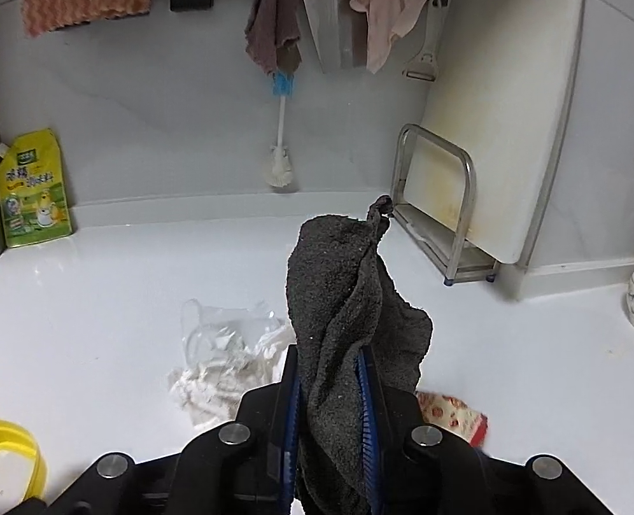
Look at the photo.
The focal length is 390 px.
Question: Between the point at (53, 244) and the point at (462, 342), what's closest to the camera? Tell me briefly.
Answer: The point at (462, 342) is closer to the camera.

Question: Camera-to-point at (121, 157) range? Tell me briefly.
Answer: Depth: 21.4 inches.

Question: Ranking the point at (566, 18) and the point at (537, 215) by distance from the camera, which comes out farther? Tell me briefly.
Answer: The point at (537, 215) is further.

